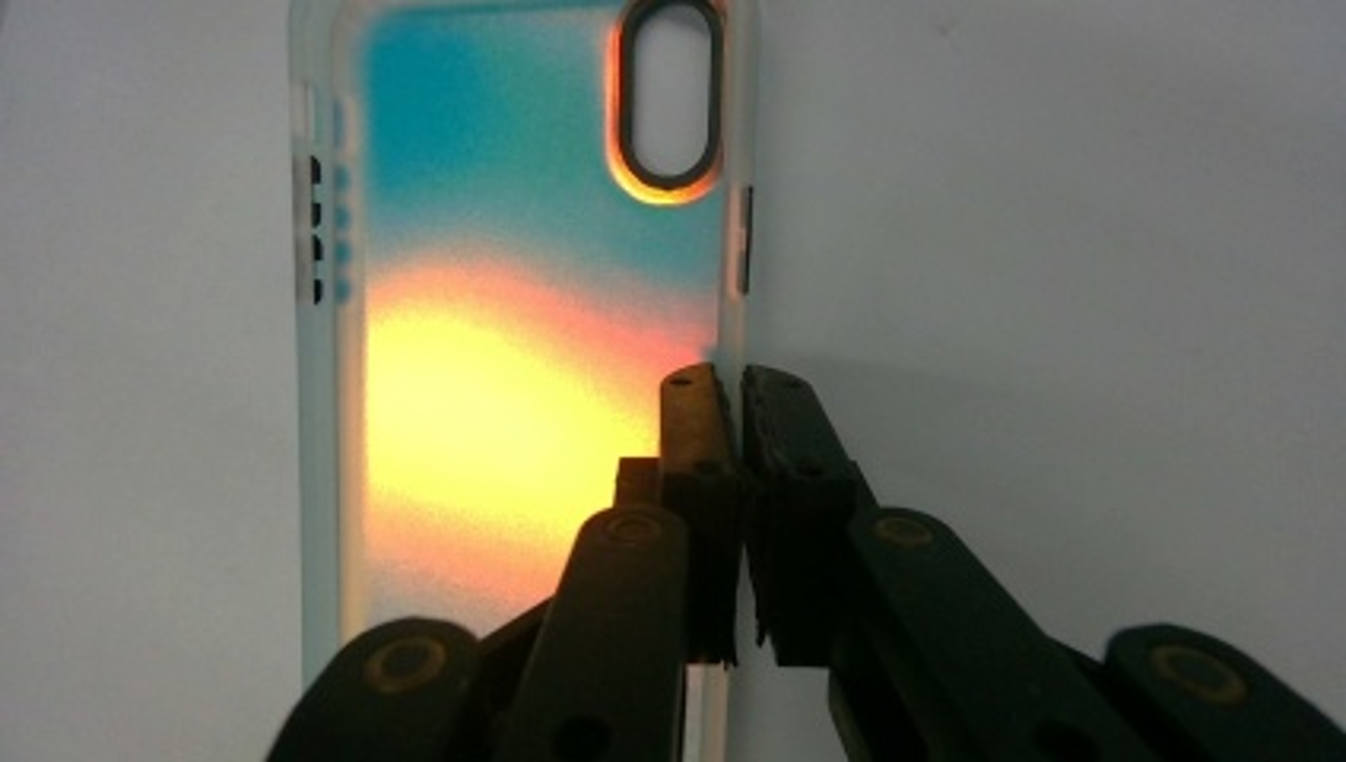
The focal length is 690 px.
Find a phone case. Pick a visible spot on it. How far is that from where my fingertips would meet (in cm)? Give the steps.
Where the fingertips would meet: pixel (726, 420), depth ≈ 11.2 cm
Phone case: pixel (522, 268), depth ≈ 11.6 cm
Ahead = object depth - fingertip depth = 11.6 - 11.2 = 0.4 cm
Right of the fingertips ≈ -3.4 cm
Down from the fingertips ≈ -2.5 cm
Distance = √(ahead² + right² + down²) = √(0.4² + (-3.4)² + (-2.5)²) = 4.2 cm
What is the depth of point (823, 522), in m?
0.072
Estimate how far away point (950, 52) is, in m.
0.101
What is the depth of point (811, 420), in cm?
8.1
